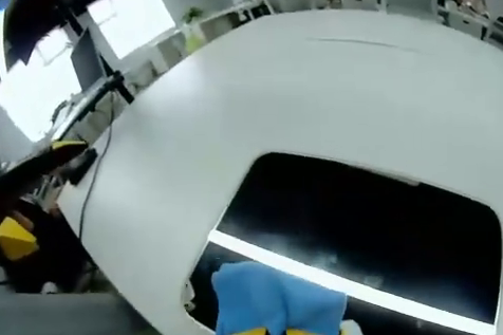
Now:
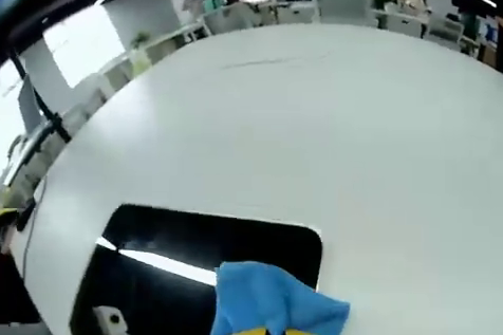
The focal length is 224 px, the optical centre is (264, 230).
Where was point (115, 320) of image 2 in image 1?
hidden
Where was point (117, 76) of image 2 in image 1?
[169, 49]
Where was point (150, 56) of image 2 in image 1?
[204, 31]
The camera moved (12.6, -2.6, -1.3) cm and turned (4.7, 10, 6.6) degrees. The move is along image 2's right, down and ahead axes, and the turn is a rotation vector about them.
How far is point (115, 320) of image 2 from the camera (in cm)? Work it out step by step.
Same point in image 1: hidden, so can't triangulate
Estimated depth ~ 14.9 cm
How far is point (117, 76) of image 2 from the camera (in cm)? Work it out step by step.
Same point in image 1: (169, 49)
Lens distortion: too large to triangulate
Estimated depth ~ 286.8 cm
